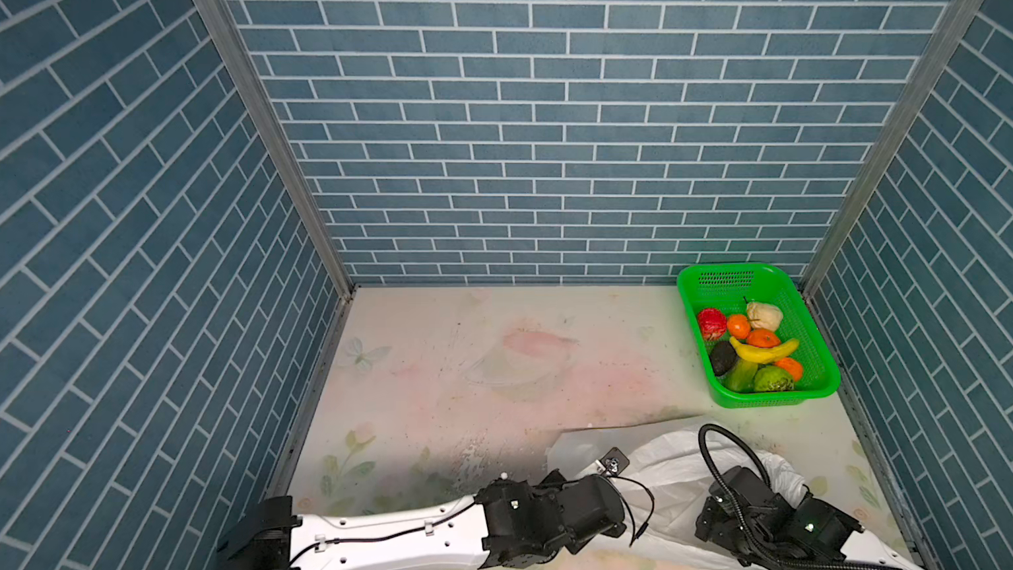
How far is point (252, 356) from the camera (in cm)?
89.5
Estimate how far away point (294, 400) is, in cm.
104.8
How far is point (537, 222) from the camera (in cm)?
113.6
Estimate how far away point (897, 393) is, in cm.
95.5
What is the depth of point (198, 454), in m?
0.761
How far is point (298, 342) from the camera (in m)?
1.071
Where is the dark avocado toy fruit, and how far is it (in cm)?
(724, 355), 104.1 cm
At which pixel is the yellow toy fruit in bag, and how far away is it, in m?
(747, 355), 1.015 m
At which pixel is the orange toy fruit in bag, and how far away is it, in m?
(761, 337), 1.075 m
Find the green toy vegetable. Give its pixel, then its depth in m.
(741, 377), 1.007 m
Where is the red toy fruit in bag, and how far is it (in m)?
(713, 322), 1.092 m
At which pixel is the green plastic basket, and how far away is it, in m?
(757, 337), 1.073 m
